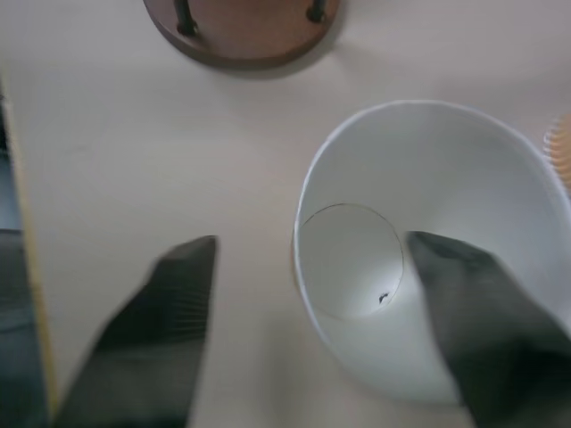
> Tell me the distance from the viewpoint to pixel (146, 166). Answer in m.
0.168 m
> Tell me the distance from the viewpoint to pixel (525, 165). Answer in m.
0.107 m
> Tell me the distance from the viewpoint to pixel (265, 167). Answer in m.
0.174 m
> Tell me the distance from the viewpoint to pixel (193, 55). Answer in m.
0.178 m
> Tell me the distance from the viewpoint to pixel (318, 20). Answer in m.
0.185 m
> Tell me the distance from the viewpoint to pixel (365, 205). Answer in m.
0.164 m
